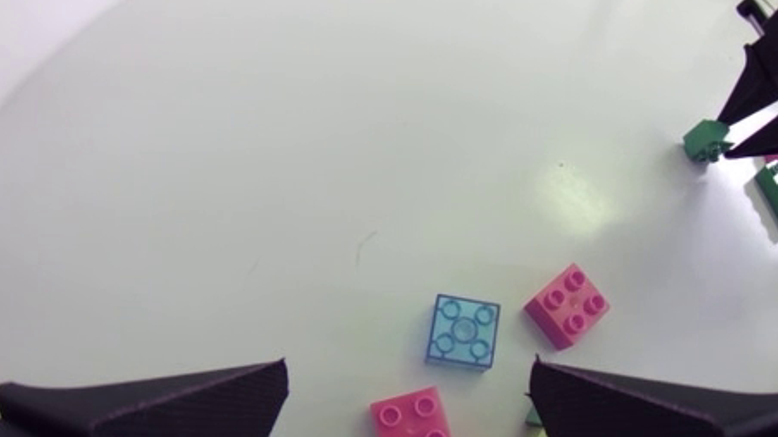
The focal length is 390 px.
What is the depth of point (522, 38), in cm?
27.9
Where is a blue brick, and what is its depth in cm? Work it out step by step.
Location: (463, 317)
Edge pixels: (458, 365), (468, 300)
Apparent size = sqrt((468 - 458)^2 + (365 - 300)^2) = 66 px
True size: about 3.1 cm
Depth = focal length * true size / apparent size = 390 * 3.1 / 66 = 18.3 cm
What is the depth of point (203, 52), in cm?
28.4
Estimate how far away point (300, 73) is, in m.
0.264
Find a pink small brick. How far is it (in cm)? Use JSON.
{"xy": [410, 418], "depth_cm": 16.5}
